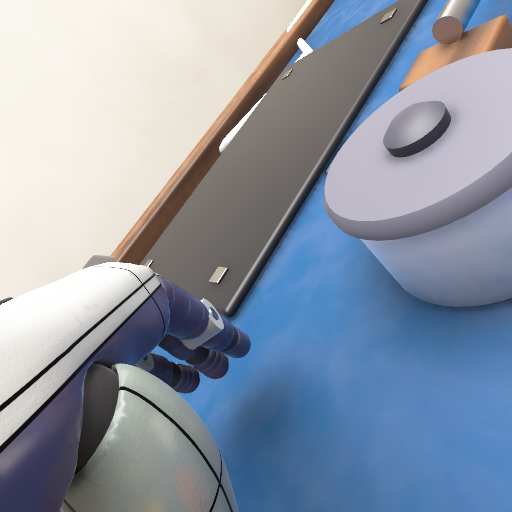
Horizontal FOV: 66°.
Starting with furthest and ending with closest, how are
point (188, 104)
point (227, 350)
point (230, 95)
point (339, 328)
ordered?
point (230, 95) → point (188, 104) → point (339, 328) → point (227, 350)

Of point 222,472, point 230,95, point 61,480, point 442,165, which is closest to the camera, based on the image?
point 61,480

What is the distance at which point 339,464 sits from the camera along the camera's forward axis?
0.166 meters

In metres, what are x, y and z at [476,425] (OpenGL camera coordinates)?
(0.078, -0.060, -0.140)

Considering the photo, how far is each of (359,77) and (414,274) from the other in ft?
0.954

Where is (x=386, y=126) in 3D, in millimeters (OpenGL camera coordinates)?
(60, 60, -183)

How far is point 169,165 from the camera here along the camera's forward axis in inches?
48.42

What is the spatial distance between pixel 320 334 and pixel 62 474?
0.172m

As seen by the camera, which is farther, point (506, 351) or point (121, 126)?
point (121, 126)

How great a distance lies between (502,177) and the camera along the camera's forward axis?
121 mm

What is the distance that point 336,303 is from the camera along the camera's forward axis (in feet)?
0.745

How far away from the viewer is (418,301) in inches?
7.45

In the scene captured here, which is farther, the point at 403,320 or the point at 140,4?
the point at 140,4

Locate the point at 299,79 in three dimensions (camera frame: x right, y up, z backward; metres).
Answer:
(0.058, 0.237, -0.530)

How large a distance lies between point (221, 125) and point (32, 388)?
1.956ft

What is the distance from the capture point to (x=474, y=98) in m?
0.150

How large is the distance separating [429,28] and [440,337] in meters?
0.332

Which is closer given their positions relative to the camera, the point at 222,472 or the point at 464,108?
the point at 222,472

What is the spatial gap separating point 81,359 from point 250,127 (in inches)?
20.25

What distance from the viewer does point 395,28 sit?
404mm

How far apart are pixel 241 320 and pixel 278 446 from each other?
0.342 ft

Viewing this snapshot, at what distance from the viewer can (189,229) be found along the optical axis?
45.7cm

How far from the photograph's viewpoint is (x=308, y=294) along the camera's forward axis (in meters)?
0.250
